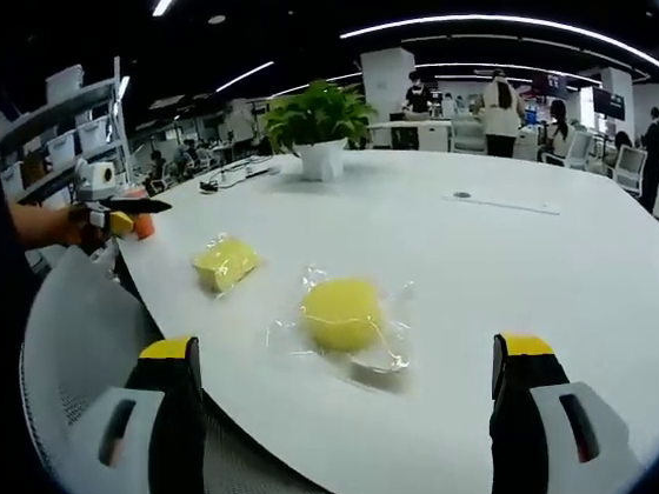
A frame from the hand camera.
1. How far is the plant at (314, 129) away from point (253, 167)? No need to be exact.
733 mm.
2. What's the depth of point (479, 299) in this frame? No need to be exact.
251 mm.
